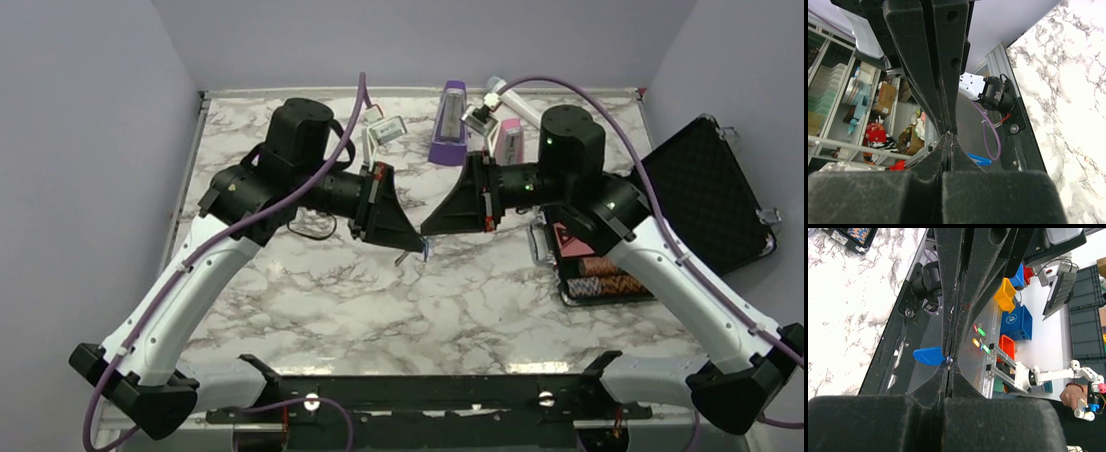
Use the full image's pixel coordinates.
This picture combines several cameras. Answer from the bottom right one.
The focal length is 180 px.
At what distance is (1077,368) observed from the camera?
0.898 metres

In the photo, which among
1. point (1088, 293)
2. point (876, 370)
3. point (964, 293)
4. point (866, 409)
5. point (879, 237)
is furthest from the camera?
point (1088, 293)

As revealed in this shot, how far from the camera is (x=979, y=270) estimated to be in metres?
0.098

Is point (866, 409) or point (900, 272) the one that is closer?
point (866, 409)

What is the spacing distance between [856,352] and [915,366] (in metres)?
0.176

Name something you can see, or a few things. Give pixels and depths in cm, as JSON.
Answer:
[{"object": "bright-blue oval-headed key", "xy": [928, 356], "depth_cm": 15.2}]

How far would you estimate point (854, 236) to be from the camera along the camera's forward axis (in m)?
0.419

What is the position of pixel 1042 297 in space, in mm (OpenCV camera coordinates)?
(1220, -650, 2626)

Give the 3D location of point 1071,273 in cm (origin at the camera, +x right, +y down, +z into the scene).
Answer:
(41.8, -25.2, 66.8)

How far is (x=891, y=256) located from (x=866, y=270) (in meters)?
0.106

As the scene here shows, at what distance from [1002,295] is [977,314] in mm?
891

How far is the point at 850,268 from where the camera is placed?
44.5 centimetres

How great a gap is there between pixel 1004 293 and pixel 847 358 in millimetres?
790

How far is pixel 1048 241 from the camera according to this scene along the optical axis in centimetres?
38.0

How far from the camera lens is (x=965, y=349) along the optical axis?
755 millimetres

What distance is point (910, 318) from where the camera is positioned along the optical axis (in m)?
0.560

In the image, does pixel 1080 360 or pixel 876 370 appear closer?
pixel 876 370

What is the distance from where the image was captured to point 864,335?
45.2 cm
